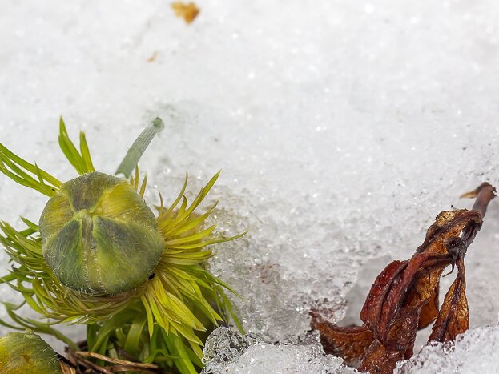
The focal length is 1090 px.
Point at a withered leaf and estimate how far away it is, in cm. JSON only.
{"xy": [452, 310], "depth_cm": 18.9}
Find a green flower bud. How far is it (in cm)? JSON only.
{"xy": [100, 235], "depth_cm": 16.8}
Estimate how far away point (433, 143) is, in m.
0.209
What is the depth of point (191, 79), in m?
0.223
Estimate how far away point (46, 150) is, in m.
0.221
